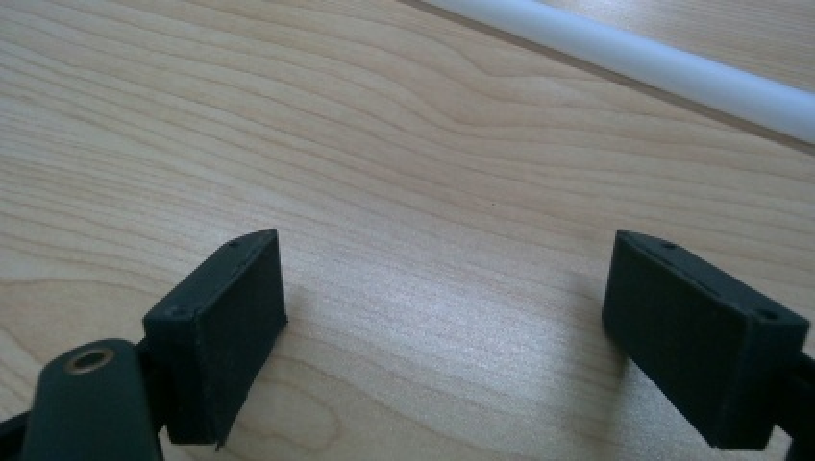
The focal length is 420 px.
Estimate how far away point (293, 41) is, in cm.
15.3
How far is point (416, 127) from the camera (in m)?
0.13
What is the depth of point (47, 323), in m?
0.10
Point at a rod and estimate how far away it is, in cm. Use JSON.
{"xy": [656, 66], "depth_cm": 14.3}
